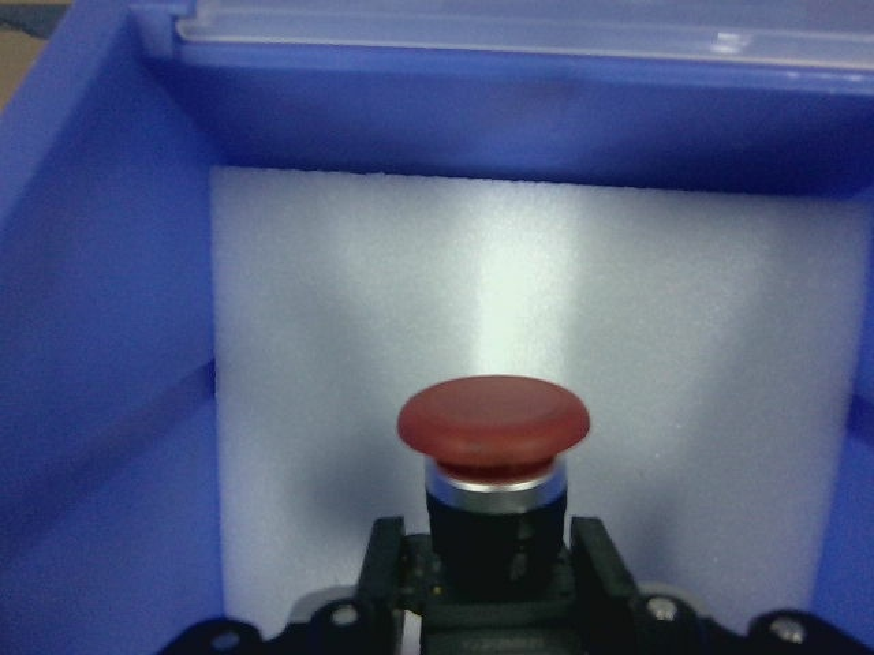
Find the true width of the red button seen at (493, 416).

Roughly 1.7in.

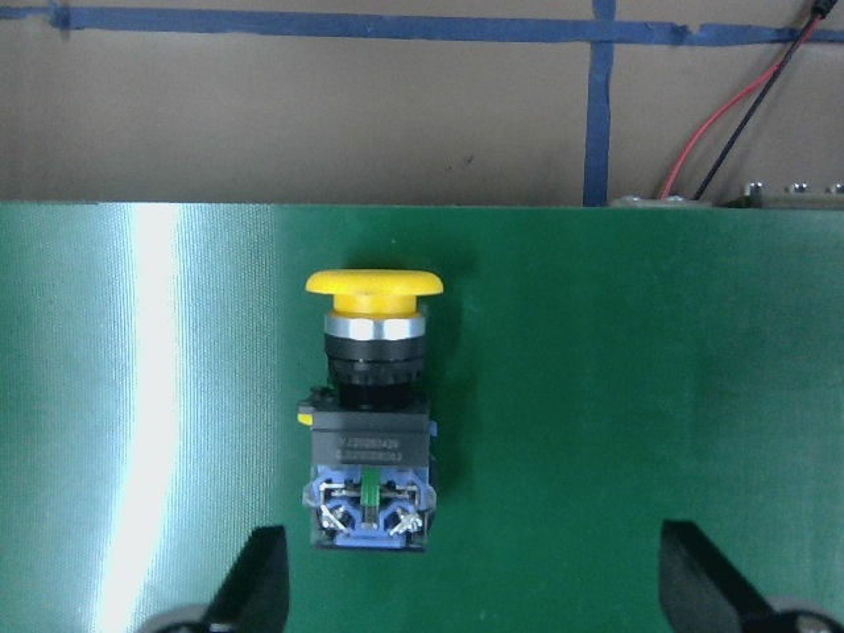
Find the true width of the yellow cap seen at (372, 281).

Roughly 0.6in.

